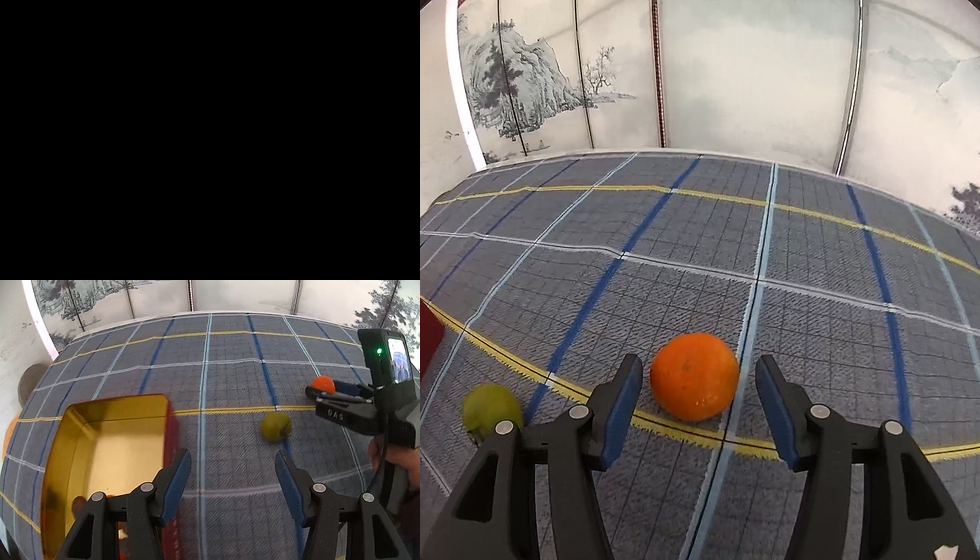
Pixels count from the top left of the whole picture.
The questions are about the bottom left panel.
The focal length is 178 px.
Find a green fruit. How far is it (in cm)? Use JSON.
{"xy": [276, 426], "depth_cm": 19.4}
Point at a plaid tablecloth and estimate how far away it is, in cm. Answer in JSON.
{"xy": [231, 372], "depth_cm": 29.1}
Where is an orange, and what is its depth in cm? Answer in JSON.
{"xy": [322, 383], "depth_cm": 24.0}
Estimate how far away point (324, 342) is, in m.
0.38
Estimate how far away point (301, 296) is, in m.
0.68
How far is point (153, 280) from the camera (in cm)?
68.1
